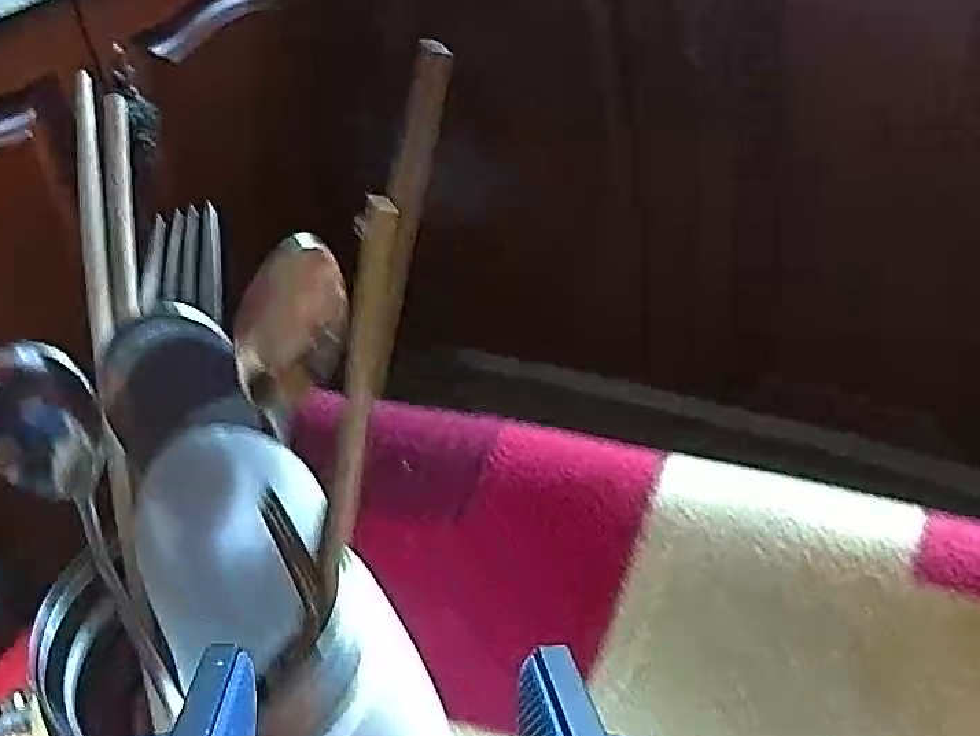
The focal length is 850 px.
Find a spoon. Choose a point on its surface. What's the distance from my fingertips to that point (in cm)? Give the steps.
Where the fingertips would meet: pixel (379, 692), depth ≈ 12.9 cm
Spoon: pixel (293, 316), depth ≈ 19.6 cm
Ahead = object depth - fingertip depth = 19.6 - 12.9 = 6.7 cm
Right of the fingertips ≈ -2.0 cm
Down from the fingertips ≈ -7.0 cm
Total distance = √(ahead² + right² + down²) = √(6.7² + (-2.0)² + (-7.0)²) = 9.9 cm
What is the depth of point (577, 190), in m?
0.987
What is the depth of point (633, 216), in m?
0.963
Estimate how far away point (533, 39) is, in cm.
87.5
